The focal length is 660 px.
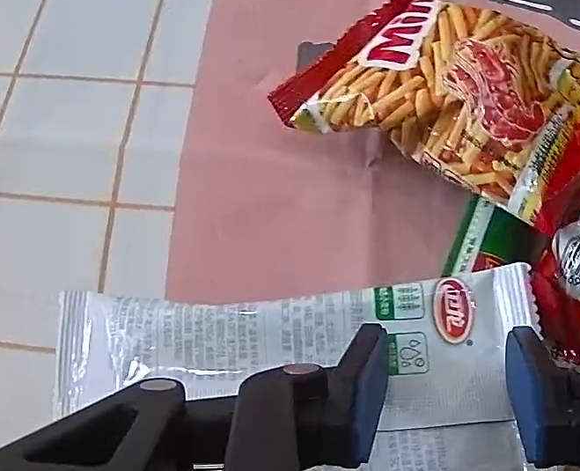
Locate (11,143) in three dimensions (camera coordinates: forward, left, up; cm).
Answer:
(21.1, 9.7, 2.9)

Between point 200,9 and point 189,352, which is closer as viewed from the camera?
point 189,352

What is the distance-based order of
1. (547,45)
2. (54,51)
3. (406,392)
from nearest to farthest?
(406,392)
(547,45)
(54,51)

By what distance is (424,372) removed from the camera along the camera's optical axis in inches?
6.41

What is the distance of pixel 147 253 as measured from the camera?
0.20 meters

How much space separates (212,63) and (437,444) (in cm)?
14.9

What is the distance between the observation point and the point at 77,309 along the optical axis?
0.19 metres

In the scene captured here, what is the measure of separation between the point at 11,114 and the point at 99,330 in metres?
0.09

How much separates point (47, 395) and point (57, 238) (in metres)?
0.05

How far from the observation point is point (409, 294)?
6.71 inches

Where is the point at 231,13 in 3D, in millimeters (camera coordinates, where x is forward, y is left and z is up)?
(239, 24, 82)

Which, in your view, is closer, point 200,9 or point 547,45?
point 547,45

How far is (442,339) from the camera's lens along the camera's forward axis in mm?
165

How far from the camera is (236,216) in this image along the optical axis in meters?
0.20

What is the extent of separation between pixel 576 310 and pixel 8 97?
19.9 centimetres

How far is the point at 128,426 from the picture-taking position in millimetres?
94

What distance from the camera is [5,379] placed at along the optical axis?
180mm
